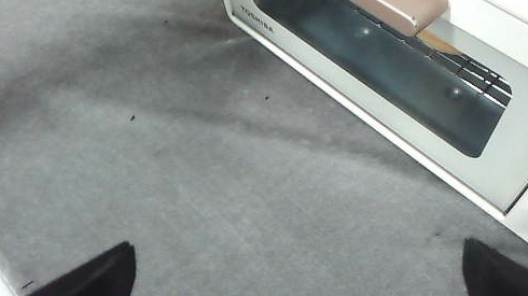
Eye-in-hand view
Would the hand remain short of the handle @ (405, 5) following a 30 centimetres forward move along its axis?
No

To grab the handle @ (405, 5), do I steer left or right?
To line up with the handle @ (405, 5), the gripper must shift right.

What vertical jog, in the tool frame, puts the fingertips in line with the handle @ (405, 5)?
The TCP, moving up or down in the gripper frame to center on the handle @ (405, 5), needs to go 4.7 centimetres up.

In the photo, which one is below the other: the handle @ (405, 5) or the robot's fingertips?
In the photo, the robot's fingertips are below the handle @ (405, 5).

